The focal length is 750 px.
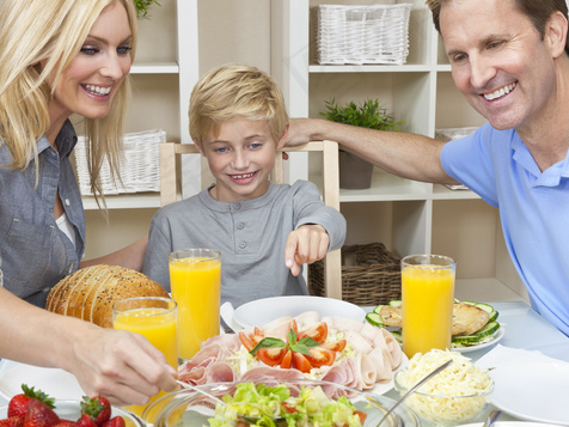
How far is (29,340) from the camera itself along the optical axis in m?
1.02

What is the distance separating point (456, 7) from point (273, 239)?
83 centimetres

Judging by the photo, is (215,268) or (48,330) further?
(215,268)

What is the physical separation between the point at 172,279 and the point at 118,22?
631 mm

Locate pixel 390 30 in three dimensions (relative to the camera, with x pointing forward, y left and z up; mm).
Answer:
(2660, -374, 645)

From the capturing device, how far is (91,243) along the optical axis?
3046mm

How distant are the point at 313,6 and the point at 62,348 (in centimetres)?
222

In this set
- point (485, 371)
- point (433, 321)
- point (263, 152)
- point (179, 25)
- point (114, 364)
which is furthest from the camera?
point (179, 25)

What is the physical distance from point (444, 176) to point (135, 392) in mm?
1361

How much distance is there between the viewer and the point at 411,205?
9.51ft

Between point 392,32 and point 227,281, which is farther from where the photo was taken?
point 392,32

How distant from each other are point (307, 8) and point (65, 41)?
121 centimetres

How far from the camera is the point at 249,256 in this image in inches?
80.5

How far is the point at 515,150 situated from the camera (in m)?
1.60

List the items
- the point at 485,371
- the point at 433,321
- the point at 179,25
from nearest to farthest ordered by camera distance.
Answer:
the point at 485,371 < the point at 433,321 < the point at 179,25

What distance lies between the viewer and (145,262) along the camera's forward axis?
2.05 m

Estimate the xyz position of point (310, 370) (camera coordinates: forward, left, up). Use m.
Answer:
(1.05, -0.04, -0.22)

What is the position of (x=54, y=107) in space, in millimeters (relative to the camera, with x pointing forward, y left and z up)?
(1677, 511, 236)

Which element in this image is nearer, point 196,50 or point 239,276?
point 239,276

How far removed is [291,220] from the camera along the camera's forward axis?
2.08 m

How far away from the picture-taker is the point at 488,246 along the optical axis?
337cm

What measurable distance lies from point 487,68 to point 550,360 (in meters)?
0.60

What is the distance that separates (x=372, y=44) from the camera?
266 cm
